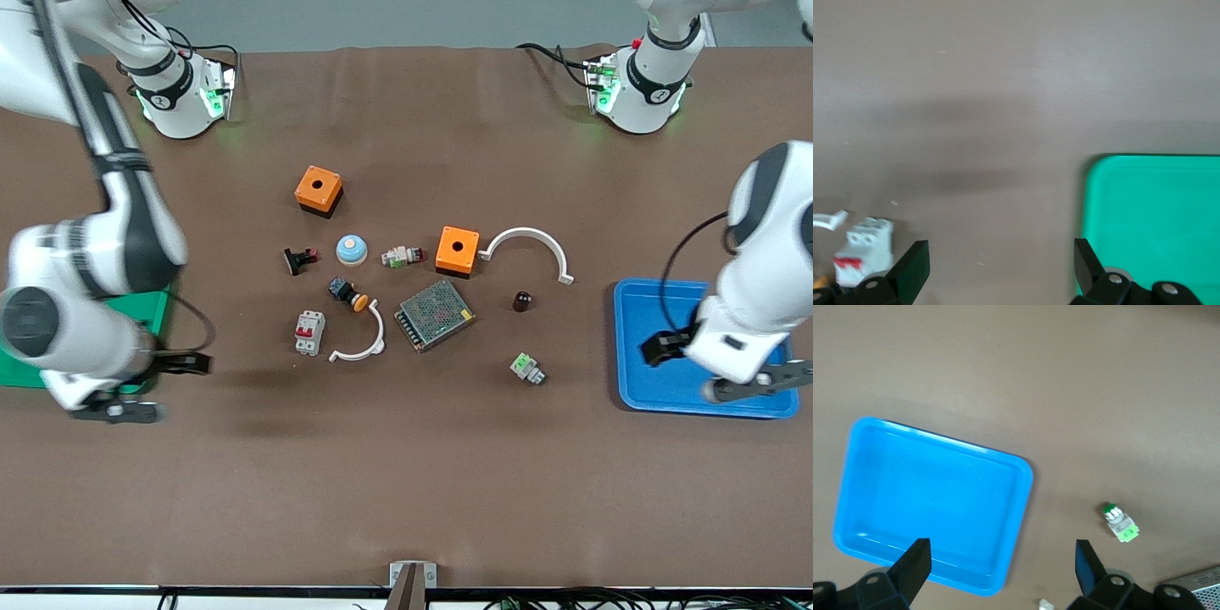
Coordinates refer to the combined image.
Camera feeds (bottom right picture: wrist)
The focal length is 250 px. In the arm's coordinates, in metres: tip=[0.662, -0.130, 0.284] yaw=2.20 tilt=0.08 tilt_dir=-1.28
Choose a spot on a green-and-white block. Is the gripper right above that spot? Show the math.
Green-and-white block: pixel (1119, 523)
Going straight down, the gripper lands at: (1023, 487)
Gap right in the picture: about 0.160 m
Gap up in the picture: about -0.062 m
Picture right, in the arm's axes = (cos(yaw), sin(yaw)) = (cos(2.20), sin(2.20)) = (-0.589, 0.808)
Picture up, in the arm's axes = (-sin(yaw), cos(yaw)) = (-0.808, -0.589)
Move = gap right * picture right + gap up * picture up = 0.160 * (-0.589, 0.808) + (-0.062) * (-0.808, -0.589) = (-0.044, 0.166) m
Target = tip + move = (0.662, -0.130) + (-0.044, 0.166) = (0.618, 0.036) m
Length of the move = sqrt((-0.044)^2 + 0.166^2) = 0.172 m
Lined up (within 0.02 m)? 0.172 >= 0.02, so no
